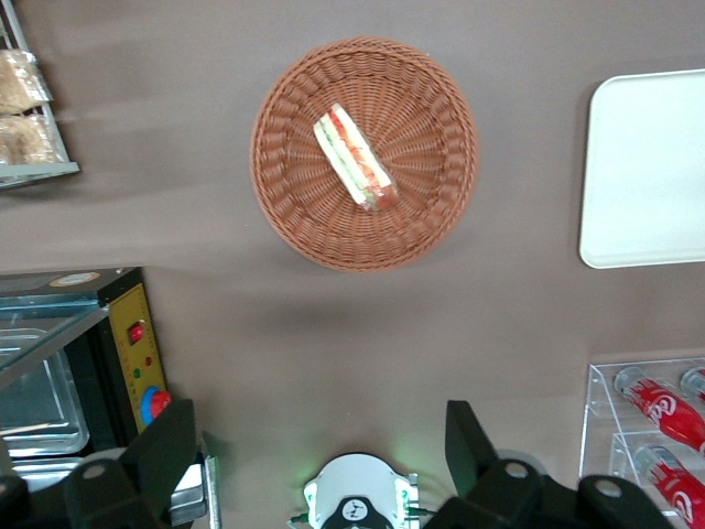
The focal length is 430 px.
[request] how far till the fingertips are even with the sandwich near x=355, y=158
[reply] Approx. 384 mm
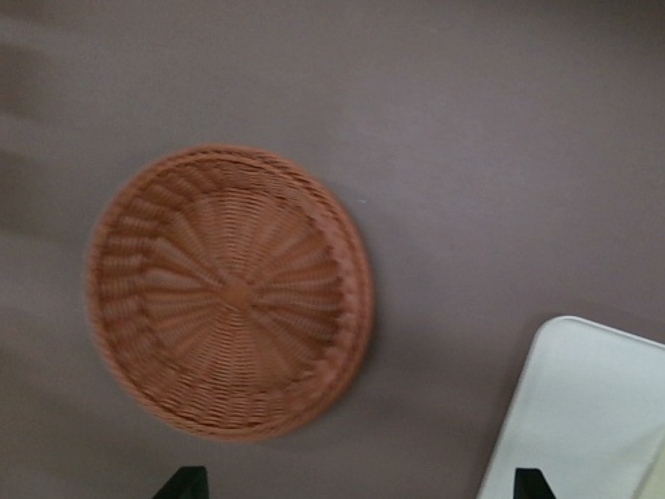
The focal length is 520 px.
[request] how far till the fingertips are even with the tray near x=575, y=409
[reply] Approx. 373 mm
